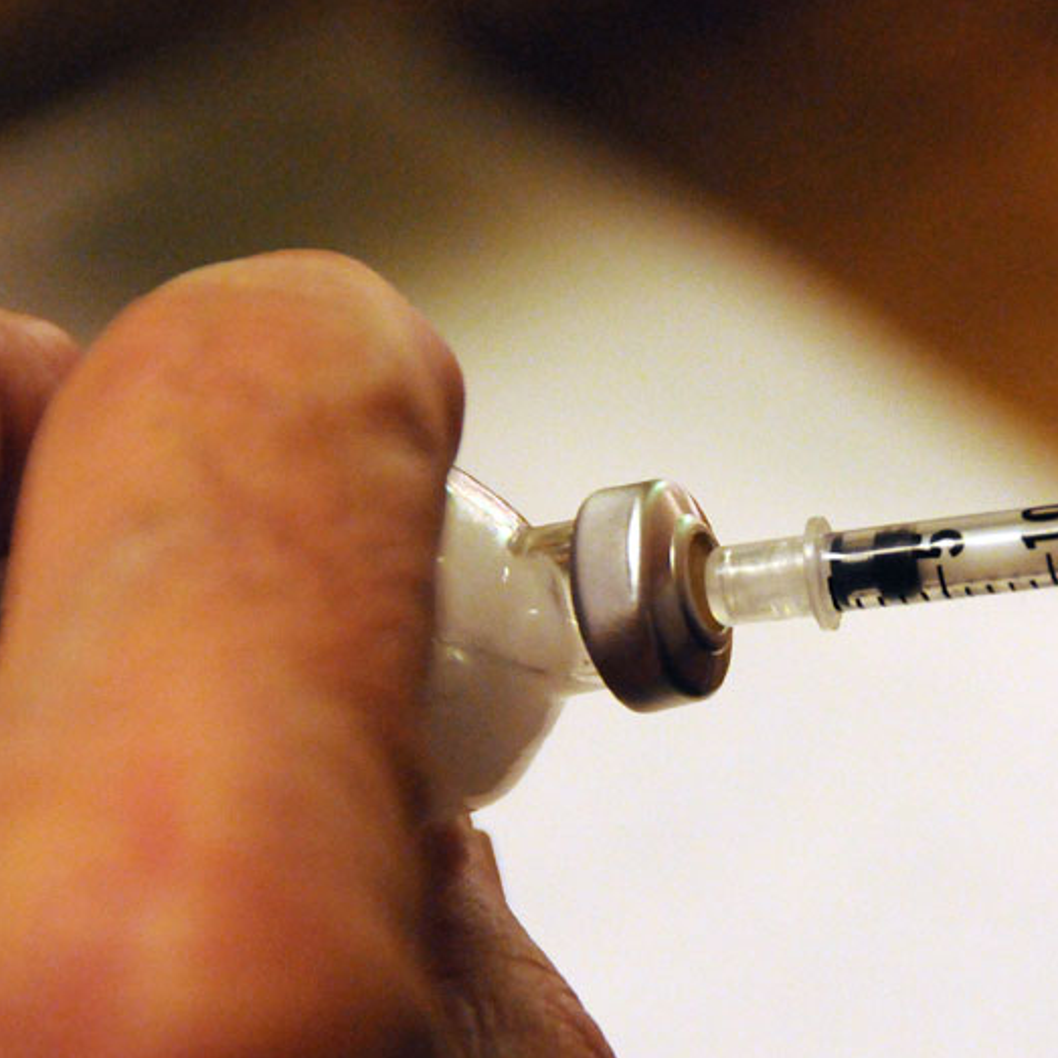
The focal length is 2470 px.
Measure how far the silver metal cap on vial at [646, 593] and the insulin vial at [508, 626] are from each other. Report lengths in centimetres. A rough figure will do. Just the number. 1
